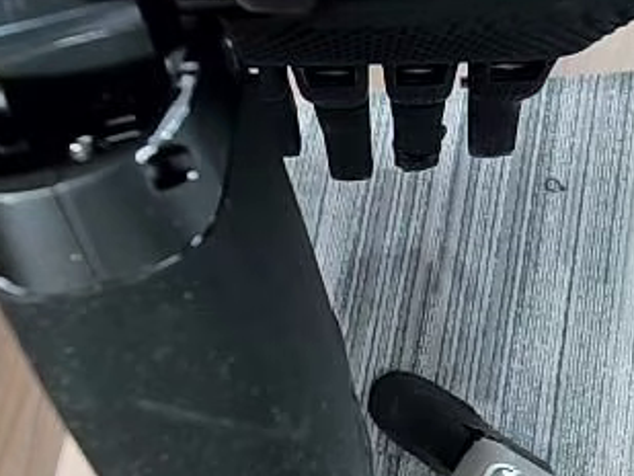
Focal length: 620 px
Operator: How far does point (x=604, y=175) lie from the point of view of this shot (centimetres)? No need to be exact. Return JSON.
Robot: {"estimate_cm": 58}
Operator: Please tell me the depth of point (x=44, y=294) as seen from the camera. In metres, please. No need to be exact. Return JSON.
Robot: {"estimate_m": 0.07}
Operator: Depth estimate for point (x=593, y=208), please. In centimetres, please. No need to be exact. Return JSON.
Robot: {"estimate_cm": 58}
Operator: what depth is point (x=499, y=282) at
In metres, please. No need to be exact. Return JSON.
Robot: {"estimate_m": 0.59}
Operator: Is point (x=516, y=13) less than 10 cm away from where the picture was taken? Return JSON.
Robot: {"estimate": true}
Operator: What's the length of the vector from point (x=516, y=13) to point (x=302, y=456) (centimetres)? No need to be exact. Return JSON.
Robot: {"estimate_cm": 6}
